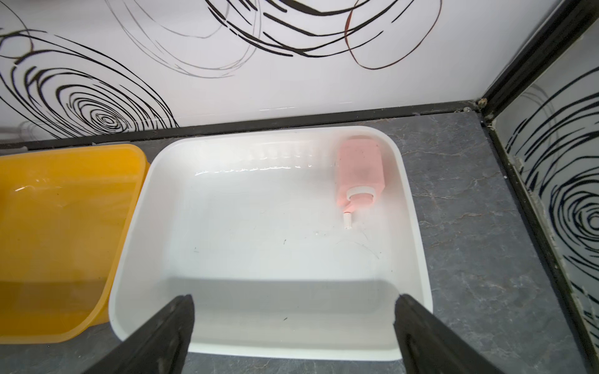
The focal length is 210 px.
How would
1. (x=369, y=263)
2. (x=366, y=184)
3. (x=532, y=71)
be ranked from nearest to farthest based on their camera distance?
(x=366, y=184) < (x=369, y=263) < (x=532, y=71)

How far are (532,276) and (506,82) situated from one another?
27.9cm

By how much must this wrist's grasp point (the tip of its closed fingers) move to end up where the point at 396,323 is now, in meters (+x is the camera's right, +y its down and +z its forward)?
(0.048, 0.009, 0.002)

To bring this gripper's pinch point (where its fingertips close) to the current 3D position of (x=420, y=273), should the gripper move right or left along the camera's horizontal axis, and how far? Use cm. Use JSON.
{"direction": "right", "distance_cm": 12.8}

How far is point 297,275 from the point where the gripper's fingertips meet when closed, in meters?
0.206

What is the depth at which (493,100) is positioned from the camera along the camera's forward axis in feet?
1.181

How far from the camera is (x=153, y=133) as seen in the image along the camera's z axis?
45.9 centimetres

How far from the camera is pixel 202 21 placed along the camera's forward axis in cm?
29.3

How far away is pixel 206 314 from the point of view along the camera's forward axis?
28.8 cm

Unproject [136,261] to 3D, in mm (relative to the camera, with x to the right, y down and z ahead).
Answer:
(-205, 92, 274)

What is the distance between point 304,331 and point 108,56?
0.486m

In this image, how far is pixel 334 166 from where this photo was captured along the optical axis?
342 millimetres

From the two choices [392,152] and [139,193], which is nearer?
[392,152]

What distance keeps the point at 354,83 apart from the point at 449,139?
0.585 feet

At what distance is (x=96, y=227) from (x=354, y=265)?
43.0 centimetres

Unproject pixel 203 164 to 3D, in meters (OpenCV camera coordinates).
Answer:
(-0.152, -0.034, 0.356)

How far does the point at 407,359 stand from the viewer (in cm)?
8.5

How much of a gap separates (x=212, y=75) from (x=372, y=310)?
41.4cm

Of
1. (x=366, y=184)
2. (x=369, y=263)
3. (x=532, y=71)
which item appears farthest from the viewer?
(x=532, y=71)

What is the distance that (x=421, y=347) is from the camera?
0.078 metres

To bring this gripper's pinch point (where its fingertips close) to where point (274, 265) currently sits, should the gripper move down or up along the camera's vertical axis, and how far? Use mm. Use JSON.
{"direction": "down", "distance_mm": 55}

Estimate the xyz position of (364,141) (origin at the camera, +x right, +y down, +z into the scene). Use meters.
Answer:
(0.092, -0.054, 0.268)

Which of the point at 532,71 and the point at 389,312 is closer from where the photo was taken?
the point at 389,312

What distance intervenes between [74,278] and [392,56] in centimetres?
59.6

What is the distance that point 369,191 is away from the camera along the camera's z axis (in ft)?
0.816

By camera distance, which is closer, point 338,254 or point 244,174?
point 338,254

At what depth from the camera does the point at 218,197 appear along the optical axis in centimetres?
34.9
